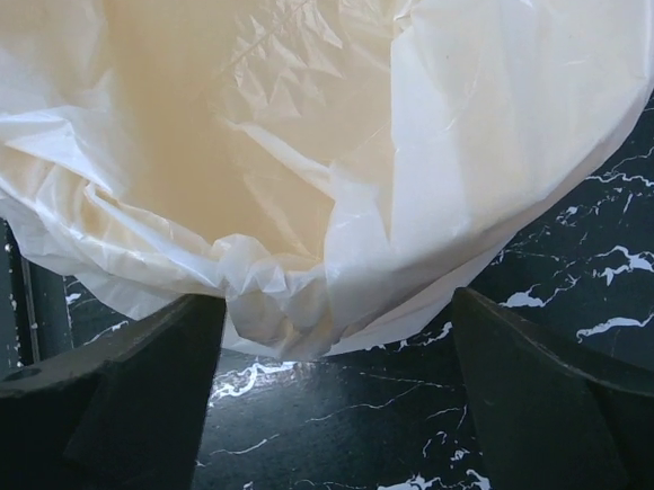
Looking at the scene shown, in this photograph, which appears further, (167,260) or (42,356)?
(42,356)

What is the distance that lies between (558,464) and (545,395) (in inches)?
0.47

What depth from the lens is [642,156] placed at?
35.2cm

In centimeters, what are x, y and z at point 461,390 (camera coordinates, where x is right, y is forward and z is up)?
(10.1, 32.9, -10.9)

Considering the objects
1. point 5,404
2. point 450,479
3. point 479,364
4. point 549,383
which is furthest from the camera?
point 450,479

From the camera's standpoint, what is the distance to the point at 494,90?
132 mm

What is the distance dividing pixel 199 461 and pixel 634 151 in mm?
425

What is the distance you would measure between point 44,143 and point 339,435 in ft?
0.918

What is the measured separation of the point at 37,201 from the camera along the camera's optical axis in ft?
0.411

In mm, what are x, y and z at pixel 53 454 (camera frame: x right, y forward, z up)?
(-39, 63, -30)

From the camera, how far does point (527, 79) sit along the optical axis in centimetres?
13.1

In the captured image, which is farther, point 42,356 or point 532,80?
point 42,356

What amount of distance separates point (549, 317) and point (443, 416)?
0.364 ft

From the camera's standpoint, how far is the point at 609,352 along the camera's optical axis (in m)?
0.325

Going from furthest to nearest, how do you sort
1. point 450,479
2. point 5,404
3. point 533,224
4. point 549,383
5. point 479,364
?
1. point 533,224
2. point 450,479
3. point 479,364
4. point 549,383
5. point 5,404

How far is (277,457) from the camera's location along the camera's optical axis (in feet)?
1.086

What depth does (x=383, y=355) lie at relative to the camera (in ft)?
1.112

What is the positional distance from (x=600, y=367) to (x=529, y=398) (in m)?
0.015

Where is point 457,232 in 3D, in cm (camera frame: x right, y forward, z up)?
(3.6, 12.0, 0.3)

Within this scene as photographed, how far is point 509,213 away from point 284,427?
272 mm

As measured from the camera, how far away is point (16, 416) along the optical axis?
0.055 meters

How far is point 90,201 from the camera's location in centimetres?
12.8

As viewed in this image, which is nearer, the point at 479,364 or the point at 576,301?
the point at 479,364
